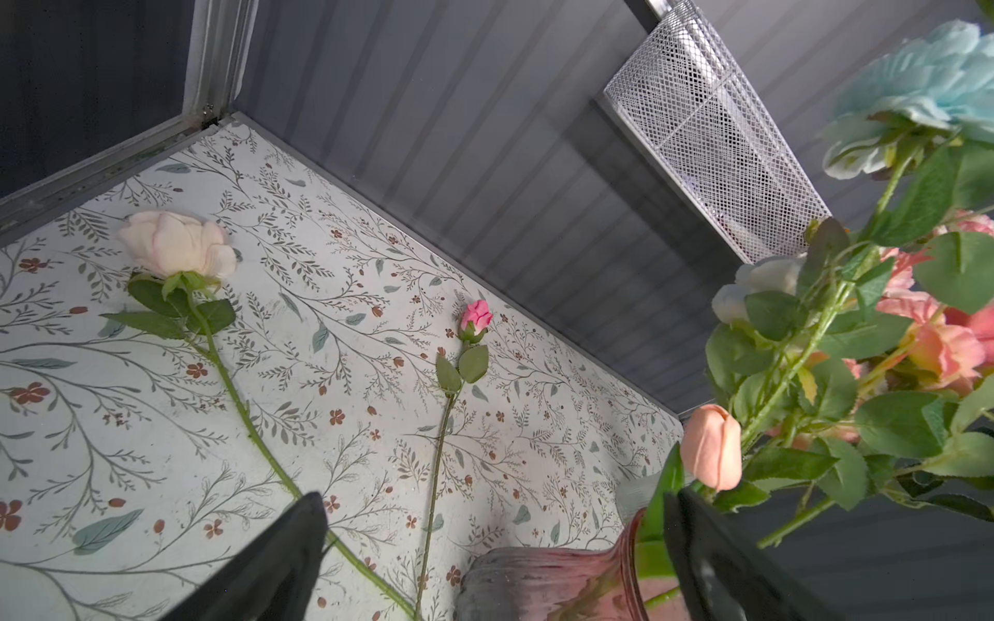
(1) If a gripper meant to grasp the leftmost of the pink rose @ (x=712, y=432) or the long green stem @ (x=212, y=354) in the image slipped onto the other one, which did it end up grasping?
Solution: the pink rose
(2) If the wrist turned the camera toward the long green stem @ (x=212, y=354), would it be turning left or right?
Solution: left
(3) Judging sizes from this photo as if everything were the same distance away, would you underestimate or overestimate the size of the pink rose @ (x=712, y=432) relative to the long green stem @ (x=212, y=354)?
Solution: overestimate
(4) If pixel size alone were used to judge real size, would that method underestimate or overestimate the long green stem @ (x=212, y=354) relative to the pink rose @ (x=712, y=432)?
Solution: underestimate
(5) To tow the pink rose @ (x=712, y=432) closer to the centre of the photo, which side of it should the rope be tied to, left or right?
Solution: left
